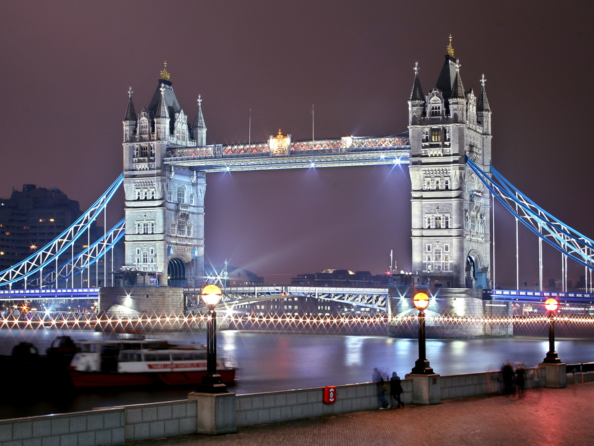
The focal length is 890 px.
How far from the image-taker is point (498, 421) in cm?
1955

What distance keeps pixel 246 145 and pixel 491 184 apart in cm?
1952

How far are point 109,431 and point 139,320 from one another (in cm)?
5765

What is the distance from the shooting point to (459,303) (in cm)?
6487

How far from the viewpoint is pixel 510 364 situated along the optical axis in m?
23.8

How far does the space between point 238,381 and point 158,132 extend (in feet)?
132

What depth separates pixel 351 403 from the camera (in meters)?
20.4

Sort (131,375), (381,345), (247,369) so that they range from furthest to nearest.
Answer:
(381,345)
(247,369)
(131,375)

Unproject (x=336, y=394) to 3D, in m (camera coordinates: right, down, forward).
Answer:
(0.88, 3.82, 19.91)

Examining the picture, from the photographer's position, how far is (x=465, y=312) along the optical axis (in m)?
64.9

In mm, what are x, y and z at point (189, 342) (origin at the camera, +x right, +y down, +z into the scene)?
(-7215, 8021, 59966)

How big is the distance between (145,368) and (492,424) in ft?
67.7

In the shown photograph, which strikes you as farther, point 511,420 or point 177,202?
point 177,202

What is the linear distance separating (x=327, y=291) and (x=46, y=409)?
148 ft

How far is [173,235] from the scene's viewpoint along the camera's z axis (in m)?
77.3

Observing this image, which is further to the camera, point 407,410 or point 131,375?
point 131,375

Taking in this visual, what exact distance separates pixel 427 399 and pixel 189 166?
5688 cm

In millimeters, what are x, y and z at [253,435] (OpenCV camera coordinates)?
(-841, 4112, 17309)

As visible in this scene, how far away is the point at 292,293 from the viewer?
76999 millimetres

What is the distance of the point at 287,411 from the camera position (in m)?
19.0

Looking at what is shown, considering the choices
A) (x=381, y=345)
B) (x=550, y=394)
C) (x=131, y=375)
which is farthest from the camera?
(x=381, y=345)

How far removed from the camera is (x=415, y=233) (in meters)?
67.4

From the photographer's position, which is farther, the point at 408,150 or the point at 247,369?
the point at 408,150
